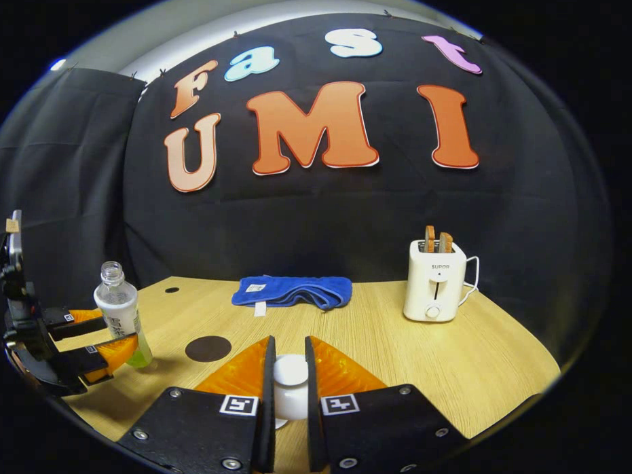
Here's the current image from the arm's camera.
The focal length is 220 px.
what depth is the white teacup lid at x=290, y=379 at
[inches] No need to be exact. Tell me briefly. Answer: The depth is 4 inches.
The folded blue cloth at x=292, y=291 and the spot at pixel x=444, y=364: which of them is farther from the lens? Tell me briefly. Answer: The folded blue cloth at x=292, y=291 is more distant.
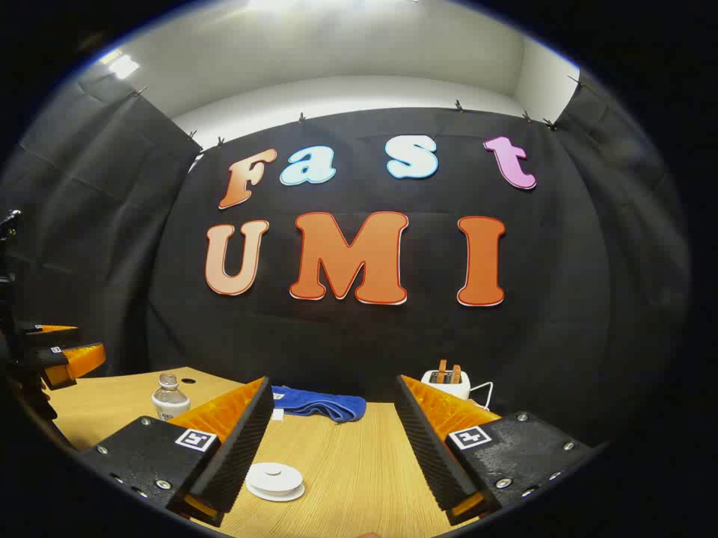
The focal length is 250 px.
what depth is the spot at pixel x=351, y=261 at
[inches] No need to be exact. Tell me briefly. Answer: The depth is 29 inches.
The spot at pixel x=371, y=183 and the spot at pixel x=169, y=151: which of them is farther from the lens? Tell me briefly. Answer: The spot at pixel x=169, y=151 is more distant.
